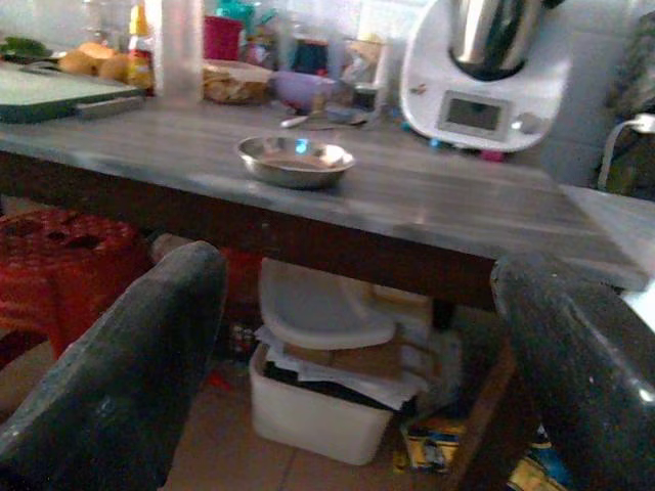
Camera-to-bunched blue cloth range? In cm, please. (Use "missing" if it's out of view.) missing
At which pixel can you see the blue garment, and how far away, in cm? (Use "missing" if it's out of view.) missing
Give the pixel coordinates of a purple bowl. (Use "missing" if it's out of view.) column 304, row 86
At which pixel can you see the white box, and how far away, in cm? (Use "missing" if it's out of view.) column 328, row 384, 77.6 cm
At which pixel can you see a steel bowl, and how far away, in cm? (Use "missing" if it's out of view.) column 295, row 160, 48.8 cm
Does this frame include the white kitchen machine? Yes.
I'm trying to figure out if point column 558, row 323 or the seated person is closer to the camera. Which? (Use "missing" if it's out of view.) missing
